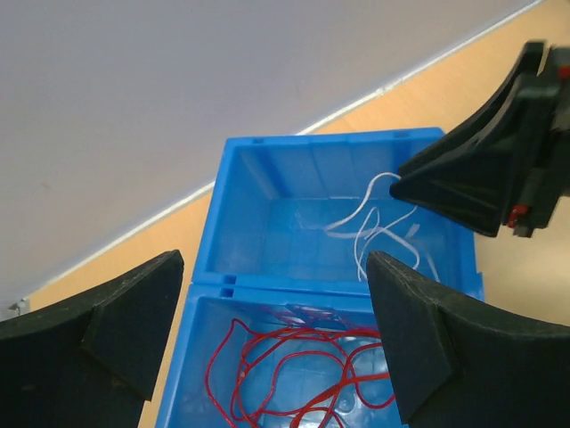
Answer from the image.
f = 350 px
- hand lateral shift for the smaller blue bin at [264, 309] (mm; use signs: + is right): -14
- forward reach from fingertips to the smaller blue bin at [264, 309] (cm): 4.6
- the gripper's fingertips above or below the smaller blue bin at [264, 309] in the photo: above
